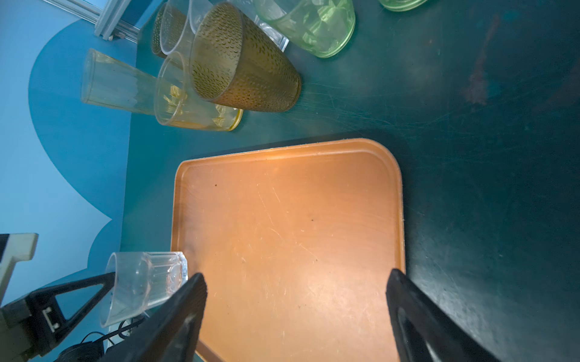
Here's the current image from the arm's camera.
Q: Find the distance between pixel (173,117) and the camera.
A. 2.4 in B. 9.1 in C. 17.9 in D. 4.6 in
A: B
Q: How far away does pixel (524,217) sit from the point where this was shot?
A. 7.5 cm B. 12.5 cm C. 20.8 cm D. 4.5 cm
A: B
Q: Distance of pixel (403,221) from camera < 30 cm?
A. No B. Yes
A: B
